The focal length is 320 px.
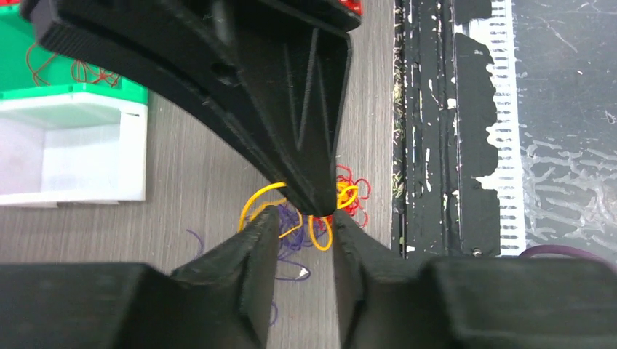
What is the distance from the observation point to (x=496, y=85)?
0.37 meters

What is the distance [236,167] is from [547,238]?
1.194 feet

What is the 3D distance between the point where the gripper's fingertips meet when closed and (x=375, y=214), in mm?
235

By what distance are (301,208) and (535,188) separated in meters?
0.33

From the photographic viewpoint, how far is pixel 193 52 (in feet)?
0.30

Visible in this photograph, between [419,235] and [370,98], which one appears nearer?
[419,235]

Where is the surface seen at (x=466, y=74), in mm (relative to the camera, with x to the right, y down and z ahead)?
(190, -122, 374)

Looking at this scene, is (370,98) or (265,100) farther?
(370,98)

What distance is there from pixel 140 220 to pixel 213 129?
339 mm

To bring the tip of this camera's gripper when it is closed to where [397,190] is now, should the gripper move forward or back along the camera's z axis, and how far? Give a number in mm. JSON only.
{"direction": "forward", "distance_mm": 219}

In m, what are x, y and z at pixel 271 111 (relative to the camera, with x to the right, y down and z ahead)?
(-0.014, -0.024, 0.116)

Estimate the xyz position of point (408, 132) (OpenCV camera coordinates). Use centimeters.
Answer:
(12.0, -5.2, 37.5)

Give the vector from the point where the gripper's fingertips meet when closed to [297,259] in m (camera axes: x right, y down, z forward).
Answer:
(-0.010, 0.081, 0.222)

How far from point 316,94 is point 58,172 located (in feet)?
1.47

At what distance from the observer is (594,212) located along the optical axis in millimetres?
335

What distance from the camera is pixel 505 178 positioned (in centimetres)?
35.2

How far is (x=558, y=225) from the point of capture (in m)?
0.34

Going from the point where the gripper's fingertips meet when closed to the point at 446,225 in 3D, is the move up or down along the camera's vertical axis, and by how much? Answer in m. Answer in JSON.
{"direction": "down", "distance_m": 0.038}

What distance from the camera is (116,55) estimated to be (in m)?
0.10

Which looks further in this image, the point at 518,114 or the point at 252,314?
the point at 518,114

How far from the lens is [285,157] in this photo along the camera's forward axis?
0.12 m

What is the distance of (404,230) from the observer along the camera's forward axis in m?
0.36

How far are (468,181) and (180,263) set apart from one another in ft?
1.17

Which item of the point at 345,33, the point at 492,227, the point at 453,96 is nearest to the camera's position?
the point at 345,33

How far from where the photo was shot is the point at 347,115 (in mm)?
388

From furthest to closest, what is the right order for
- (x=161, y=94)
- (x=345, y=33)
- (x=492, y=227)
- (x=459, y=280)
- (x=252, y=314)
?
(x=492, y=227), (x=345, y=33), (x=161, y=94), (x=252, y=314), (x=459, y=280)

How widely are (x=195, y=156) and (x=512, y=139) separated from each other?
1.254ft
